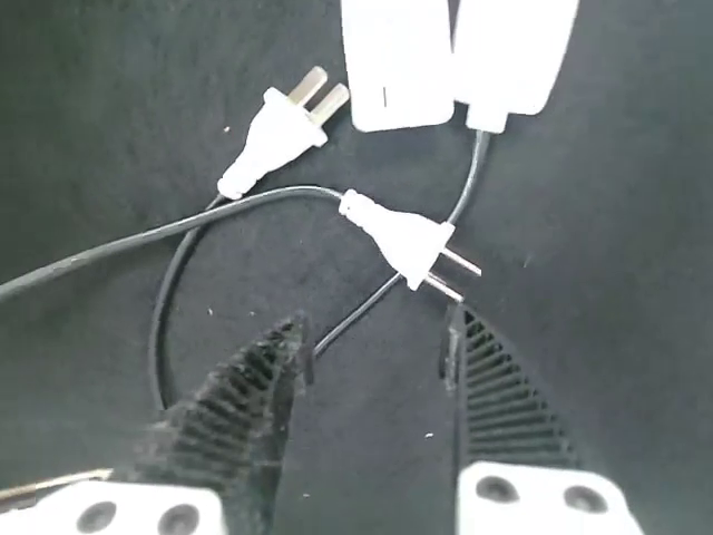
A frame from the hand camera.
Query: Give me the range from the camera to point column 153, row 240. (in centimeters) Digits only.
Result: 17.9
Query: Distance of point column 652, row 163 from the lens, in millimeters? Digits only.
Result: 186
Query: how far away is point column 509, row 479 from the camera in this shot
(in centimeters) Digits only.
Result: 7.7
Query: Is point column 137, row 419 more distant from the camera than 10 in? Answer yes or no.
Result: No.
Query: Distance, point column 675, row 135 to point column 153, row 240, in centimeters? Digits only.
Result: 19.1
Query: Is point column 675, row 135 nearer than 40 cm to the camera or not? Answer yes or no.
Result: Yes.
